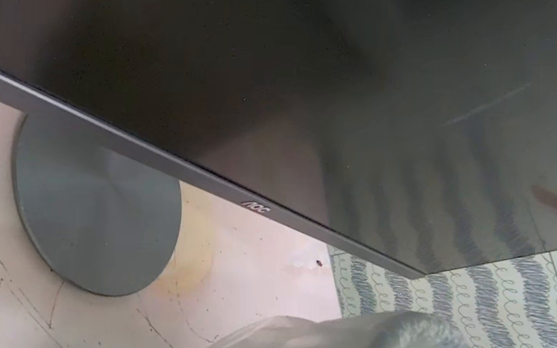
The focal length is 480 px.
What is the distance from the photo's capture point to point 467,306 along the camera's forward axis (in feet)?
2.504

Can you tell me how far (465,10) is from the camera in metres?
0.185

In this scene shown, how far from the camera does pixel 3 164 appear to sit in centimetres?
35.0

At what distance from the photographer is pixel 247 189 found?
0.974ft

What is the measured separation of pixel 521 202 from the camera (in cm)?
37.9

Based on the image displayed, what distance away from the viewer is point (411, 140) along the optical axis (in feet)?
0.882

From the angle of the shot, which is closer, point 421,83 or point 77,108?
point 77,108

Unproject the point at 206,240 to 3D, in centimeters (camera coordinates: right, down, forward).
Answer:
(-8.6, 7.1, 54.4)

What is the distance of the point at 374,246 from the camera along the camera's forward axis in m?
0.442

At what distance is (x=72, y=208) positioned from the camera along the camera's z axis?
0.389 meters

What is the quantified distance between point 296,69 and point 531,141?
0.503 ft

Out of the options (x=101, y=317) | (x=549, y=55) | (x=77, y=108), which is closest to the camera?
(x=77, y=108)

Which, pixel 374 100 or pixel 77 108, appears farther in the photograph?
pixel 374 100

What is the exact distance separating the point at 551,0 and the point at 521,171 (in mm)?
157

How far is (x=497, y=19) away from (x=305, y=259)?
1.784 feet

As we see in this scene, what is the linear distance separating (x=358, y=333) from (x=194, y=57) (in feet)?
0.446

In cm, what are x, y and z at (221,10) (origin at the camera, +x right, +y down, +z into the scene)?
(-2.0, -5.2, 16.1)

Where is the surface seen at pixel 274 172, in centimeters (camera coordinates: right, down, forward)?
(-0.5, -0.1, 28.1)

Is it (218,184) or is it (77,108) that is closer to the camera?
(77,108)

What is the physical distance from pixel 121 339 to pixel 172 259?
0.335ft

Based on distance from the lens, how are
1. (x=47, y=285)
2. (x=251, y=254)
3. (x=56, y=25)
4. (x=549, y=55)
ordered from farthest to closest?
(x=251, y=254)
(x=47, y=285)
(x=549, y=55)
(x=56, y=25)

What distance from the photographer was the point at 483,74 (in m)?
0.224

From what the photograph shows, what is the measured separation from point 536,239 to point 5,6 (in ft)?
1.488
